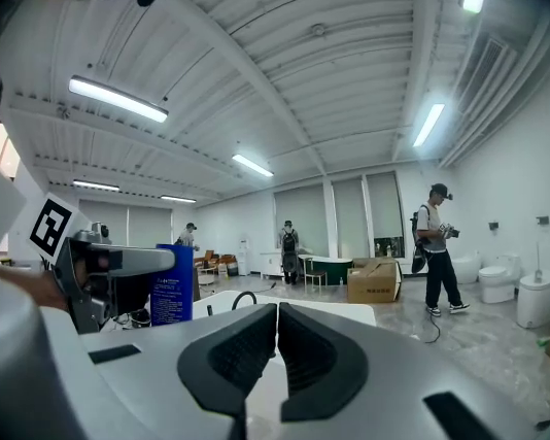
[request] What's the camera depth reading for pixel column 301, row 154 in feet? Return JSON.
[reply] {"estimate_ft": 10.6}
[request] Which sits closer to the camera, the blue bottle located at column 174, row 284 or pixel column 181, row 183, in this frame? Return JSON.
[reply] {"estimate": "blue bottle located at column 174, row 284"}
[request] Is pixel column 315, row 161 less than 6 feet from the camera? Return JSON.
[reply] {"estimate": false}
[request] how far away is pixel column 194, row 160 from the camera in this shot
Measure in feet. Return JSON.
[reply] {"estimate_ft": 9.1}
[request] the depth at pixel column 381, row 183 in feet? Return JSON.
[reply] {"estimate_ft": 11.0}
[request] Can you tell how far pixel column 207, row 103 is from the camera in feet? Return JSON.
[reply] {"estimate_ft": 5.5}
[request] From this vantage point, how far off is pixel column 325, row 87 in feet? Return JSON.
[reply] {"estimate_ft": 5.0}
